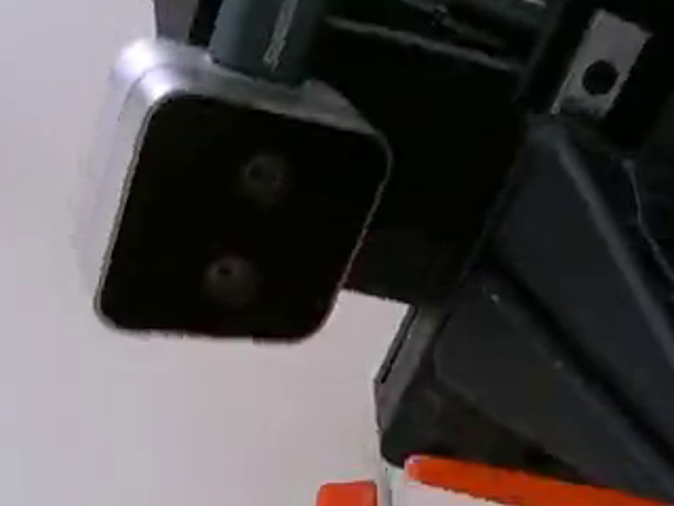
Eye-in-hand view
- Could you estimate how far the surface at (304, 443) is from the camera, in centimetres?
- 94.0 cm.
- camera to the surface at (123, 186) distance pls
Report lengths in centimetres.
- 12.1 cm.
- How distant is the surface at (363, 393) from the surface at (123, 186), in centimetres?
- 92.7 cm.
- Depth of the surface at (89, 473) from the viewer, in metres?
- 0.650 m.
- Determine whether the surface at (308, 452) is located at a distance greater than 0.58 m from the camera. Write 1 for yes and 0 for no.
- 1
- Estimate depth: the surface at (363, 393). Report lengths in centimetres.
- 102.7 cm.
